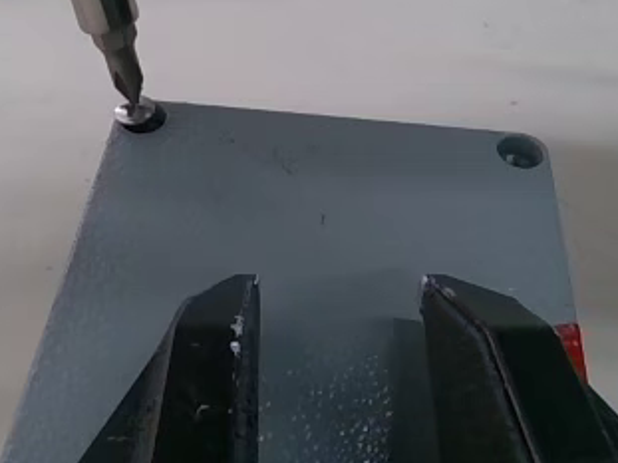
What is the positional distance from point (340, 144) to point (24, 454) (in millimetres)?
66

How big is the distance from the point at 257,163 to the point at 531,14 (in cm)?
16.6

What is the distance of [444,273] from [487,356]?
0.035 m

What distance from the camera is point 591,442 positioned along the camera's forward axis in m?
0.067

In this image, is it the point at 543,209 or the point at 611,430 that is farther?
the point at 543,209

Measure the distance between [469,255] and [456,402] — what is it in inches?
1.25

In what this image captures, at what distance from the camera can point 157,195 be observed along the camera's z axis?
0.117 meters

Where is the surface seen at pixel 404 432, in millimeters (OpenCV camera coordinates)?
(12, 24, 95)

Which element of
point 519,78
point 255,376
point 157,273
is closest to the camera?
point 255,376

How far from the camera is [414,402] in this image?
9.8cm

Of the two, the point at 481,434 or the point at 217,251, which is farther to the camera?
the point at 217,251

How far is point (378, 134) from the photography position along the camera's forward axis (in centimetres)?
12.7

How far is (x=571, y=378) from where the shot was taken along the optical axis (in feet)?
0.244

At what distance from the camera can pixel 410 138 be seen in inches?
5.02

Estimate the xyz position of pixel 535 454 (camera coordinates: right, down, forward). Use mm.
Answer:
(19, 19, 66)

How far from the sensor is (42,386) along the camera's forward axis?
0.317ft

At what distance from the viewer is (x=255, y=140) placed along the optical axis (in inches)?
4.91

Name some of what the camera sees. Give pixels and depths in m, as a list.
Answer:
- grey lid [305, 241]: 0.114 m
